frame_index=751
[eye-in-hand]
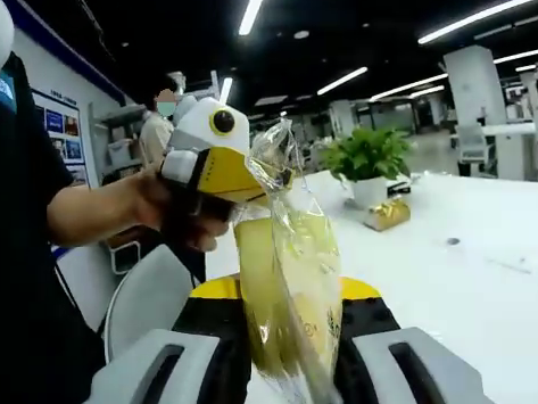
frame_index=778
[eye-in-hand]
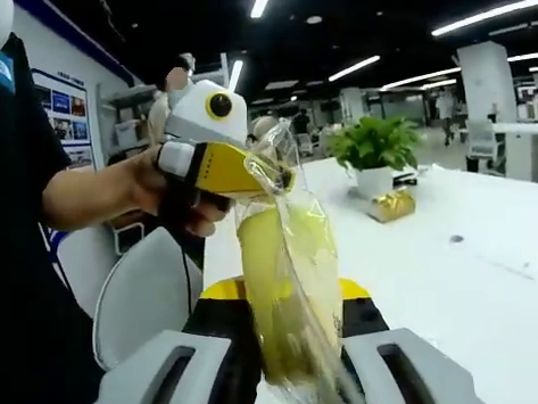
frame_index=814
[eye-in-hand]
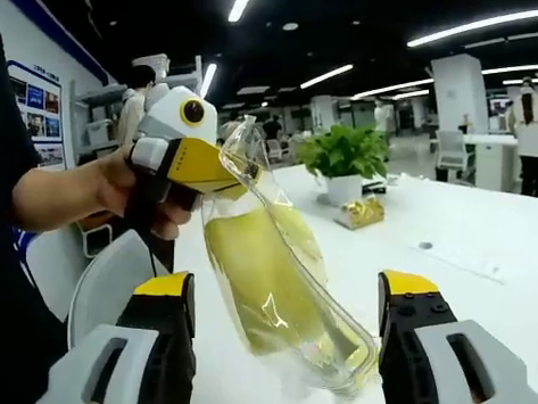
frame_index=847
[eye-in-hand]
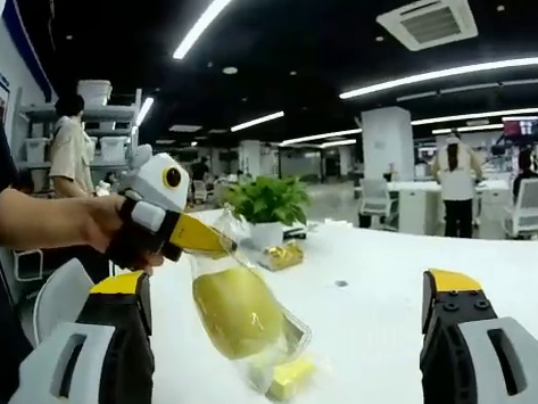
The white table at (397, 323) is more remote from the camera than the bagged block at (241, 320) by 0.29 m.
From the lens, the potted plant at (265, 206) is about 0.95 m away.
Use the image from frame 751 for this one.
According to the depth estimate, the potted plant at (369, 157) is 0.81 m from the camera.
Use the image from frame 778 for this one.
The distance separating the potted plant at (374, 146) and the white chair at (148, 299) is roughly 0.80 m.
